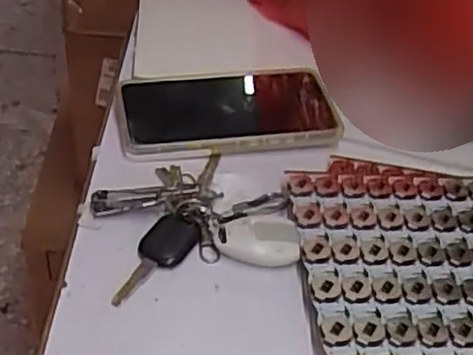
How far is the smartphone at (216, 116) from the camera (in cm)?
51.6
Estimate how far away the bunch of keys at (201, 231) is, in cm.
43.2
